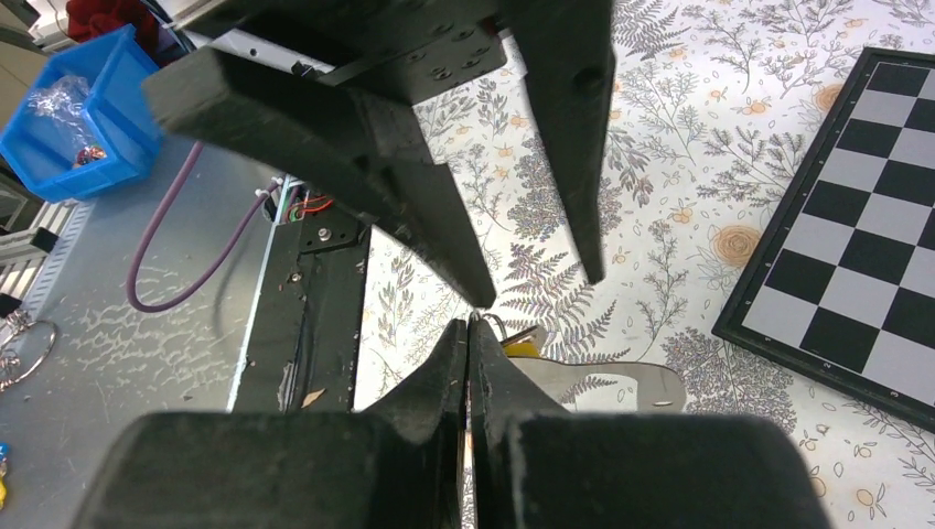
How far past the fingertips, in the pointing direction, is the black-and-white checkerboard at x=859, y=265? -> Roughly 13.2 cm.
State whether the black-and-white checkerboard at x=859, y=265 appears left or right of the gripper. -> Right!
